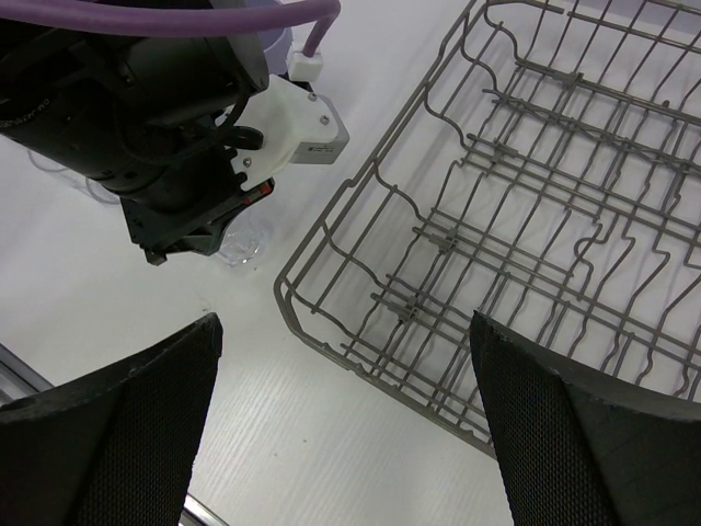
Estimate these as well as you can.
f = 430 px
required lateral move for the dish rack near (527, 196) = right
